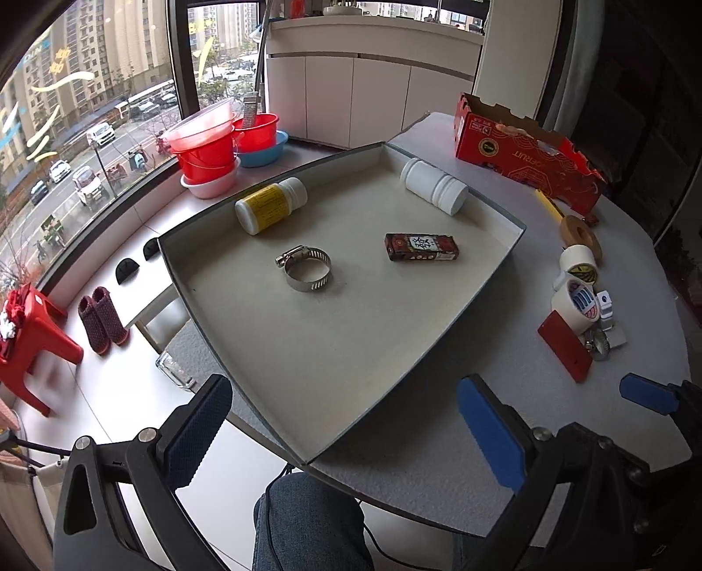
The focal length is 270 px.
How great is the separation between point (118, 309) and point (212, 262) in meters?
0.653

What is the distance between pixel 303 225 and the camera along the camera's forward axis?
243 millimetres

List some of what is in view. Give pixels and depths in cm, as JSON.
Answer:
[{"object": "yellow-labelled bottle", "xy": [270, 204], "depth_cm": 21.7}, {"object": "hose clamp", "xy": [307, 268], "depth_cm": 21.2}, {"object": "white bottle", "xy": [435, 186], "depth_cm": 25.0}, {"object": "red mahjong box", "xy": [421, 247], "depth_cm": 22.0}, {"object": "shallow grey tray", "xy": [366, 322], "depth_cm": 19.0}]

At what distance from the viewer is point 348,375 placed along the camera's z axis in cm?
16.8

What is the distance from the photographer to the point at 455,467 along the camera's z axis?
13.7 cm

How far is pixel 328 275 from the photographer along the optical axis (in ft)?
0.681

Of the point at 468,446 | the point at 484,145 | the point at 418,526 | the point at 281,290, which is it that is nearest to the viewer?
the point at 468,446

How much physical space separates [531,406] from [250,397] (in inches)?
8.02

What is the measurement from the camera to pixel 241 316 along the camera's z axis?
0.187 metres

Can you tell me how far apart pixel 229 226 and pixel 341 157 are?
0.147 metres

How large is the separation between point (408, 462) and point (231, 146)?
4.543 ft

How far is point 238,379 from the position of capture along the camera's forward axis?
0.159 m

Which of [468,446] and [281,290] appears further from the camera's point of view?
[281,290]

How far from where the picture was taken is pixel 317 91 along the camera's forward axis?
113.1 centimetres

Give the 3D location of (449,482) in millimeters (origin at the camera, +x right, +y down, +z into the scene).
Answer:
(66, 115, 131)

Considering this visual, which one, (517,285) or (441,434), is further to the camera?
(517,285)

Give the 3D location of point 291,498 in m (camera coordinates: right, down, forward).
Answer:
(-0.057, 0.217, 0.233)

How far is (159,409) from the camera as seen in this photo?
611mm
